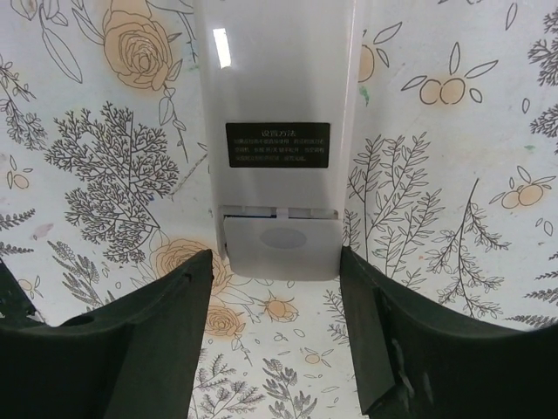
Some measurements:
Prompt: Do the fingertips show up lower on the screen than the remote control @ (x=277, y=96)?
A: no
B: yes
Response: B

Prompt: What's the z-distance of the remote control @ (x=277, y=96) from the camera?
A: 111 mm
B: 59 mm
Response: A

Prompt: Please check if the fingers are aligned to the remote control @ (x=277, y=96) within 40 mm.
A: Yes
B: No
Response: B

